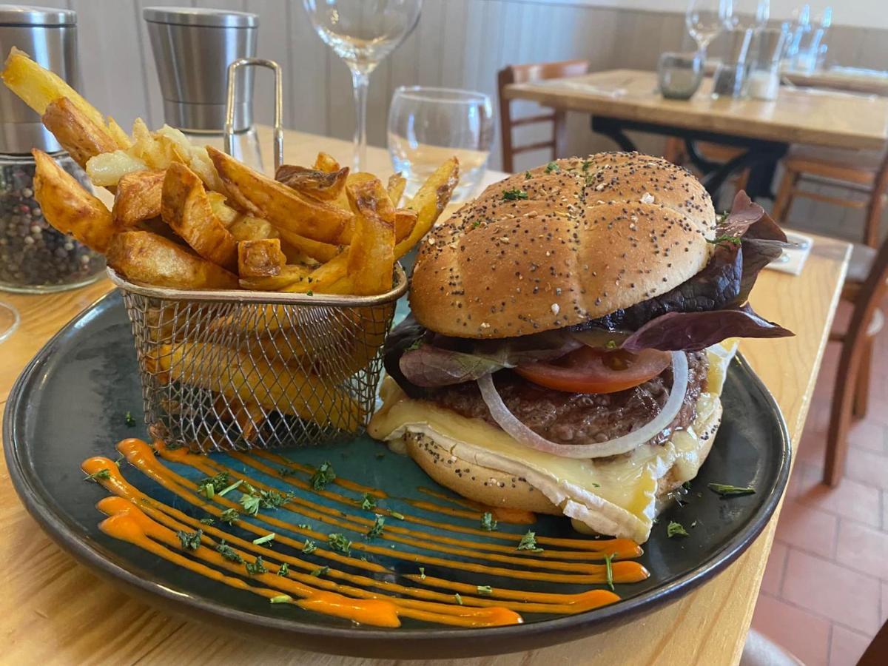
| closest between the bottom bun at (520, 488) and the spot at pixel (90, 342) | The bottom bun at (520, 488). |
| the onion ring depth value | 313 millimeters. |
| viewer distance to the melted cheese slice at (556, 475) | 305 millimeters. |
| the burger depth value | 317 millimeters. |
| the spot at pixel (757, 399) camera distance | 358 millimeters. |
